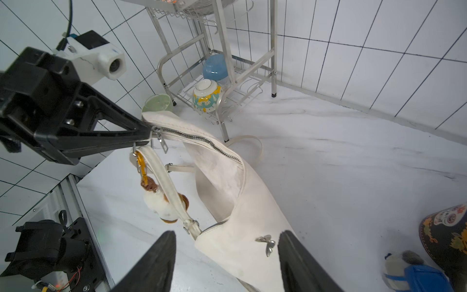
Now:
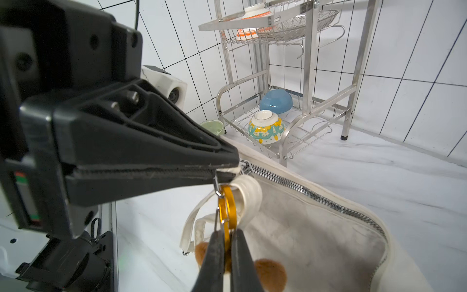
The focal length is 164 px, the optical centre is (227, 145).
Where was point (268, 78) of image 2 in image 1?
[207, 42]
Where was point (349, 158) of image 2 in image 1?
[276, 112]
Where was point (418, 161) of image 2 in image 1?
[321, 107]
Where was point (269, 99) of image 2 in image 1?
[209, 66]
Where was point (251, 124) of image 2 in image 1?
[194, 95]
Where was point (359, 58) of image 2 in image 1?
[272, 25]
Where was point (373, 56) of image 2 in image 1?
[288, 18]
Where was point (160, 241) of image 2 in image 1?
[131, 212]
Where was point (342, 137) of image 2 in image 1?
[272, 95]
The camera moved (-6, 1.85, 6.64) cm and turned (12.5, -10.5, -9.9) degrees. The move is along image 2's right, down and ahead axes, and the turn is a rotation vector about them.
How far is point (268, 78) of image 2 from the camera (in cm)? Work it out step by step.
Same point in image 1: (207, 42)
Lens distortion: small, but non-square pixels can throw off triangulation
Depth ~ 63.7 cm
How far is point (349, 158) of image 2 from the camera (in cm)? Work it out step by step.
Same point in image 1: (276, 112)
Lens distortion: small
Without the rotation = (276, 112) rotated by (-12.5, 10.5, 9.9) degrees = (312, 159)
Shift in x = 312 - 349 = -37 px
Pixels from centre = 312 - 227 = 85 px
Depth = (focal length * move right - pixels from centre * move ahead) / shift = (164 * (-6) - 85 * 6.64) / (-37) = (-984 - 564.4) / (-37) = -1548.4 / (-37) = 41.8 cm
